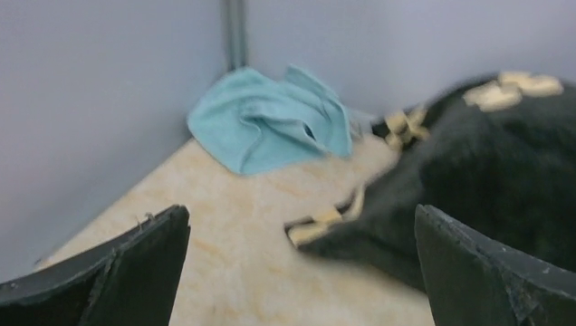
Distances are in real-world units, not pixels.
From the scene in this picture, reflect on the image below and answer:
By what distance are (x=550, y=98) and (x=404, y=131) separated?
0.782 ft

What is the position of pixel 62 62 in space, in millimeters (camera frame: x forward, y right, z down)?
(454, -259, -115)

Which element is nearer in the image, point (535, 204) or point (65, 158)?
point (535, 204)

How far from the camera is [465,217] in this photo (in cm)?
37.3

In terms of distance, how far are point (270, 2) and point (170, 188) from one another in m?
0.364

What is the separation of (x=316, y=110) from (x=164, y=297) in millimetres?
544

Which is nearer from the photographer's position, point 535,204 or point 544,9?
point 535,204

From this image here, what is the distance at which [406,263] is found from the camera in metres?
0.413

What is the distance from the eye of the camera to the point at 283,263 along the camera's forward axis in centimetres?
46.8

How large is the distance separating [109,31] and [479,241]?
512 millimetres

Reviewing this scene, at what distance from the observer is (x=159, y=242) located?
0.394ft

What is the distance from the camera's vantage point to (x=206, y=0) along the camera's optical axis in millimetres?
639

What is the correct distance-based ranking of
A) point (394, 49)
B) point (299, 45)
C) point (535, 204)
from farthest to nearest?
point (299, 45) > point (394, 49) > point (535, 204)

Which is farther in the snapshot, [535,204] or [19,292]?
[535,204]

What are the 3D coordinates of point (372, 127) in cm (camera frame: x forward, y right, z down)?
(65.0, 14.2, -6.0)

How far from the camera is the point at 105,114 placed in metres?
0.536

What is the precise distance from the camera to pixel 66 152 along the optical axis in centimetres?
50.3

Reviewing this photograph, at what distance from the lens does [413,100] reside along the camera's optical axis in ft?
2.126

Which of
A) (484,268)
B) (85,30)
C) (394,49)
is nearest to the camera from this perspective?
(484,268)

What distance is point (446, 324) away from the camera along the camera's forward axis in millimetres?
115

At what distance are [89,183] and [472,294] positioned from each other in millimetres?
554

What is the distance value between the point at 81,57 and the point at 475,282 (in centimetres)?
50.4

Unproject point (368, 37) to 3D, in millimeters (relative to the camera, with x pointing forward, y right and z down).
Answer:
(623, 129, -201)
